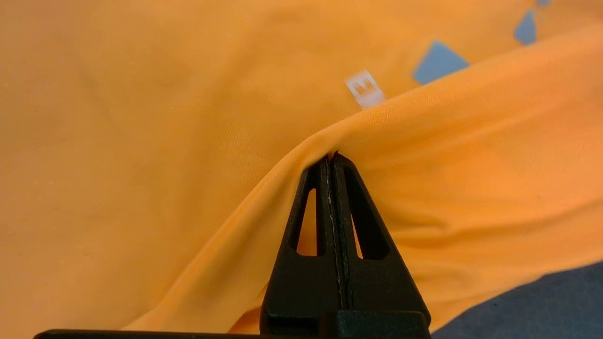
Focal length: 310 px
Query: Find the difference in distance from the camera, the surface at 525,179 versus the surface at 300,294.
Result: About 7.4 centimeters.
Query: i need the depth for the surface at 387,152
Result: Close to 13.8 centimeters.
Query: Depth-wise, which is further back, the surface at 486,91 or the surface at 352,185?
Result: That's the surface at 486,91.
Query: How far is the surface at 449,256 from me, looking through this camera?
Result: Its depth is about 13.7 centimeters.
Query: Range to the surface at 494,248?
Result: I'd say 14.0 centimeters.
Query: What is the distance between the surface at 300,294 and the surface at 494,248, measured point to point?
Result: Roughly 11.1 centimeters.
